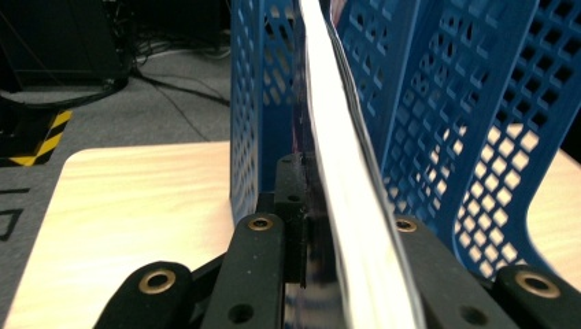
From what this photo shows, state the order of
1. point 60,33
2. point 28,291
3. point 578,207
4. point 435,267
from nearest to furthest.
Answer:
point 435,267 → point 28,291 → point 578,207 → point 60,33

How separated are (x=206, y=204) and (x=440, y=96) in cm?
27.2

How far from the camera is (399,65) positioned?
0.170 meters

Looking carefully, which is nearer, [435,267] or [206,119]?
[435,267]

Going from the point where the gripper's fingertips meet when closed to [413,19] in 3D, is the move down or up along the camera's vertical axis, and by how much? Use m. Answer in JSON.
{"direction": "up", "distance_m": 0.084}

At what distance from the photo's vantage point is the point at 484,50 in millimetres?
208

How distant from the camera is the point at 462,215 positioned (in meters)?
0.341

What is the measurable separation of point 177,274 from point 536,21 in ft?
1.081

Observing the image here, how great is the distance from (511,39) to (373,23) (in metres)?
0.087

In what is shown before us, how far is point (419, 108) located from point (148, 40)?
189.4 cm

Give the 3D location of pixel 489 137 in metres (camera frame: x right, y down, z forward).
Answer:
(0.202, -0.027, 0.300)

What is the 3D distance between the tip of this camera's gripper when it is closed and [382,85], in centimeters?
10.5

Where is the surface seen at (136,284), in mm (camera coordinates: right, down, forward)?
(-31, 24, 59)

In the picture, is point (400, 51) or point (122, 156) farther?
point (122, 156)

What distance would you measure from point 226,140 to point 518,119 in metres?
1.148

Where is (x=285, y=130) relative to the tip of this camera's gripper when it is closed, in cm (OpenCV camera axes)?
(-1.5, -4.2, 19.1)

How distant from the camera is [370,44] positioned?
0.197 m

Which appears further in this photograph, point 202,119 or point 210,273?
point 202,119

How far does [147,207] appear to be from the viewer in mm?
341

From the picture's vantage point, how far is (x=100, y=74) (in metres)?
1.381

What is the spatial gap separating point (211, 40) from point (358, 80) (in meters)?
1.628

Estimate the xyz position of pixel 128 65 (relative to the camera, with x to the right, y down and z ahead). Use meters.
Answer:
(-0.809, -0.496, 1.470)

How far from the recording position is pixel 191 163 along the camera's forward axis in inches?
15.58

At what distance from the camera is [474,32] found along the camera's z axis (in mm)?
211

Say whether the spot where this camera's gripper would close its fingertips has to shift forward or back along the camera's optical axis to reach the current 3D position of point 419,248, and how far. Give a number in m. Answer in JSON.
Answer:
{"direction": "back", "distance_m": 0.046}

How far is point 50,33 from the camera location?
1.220m

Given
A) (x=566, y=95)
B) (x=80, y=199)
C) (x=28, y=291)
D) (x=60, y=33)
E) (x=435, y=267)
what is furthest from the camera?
(x=60, y=33)
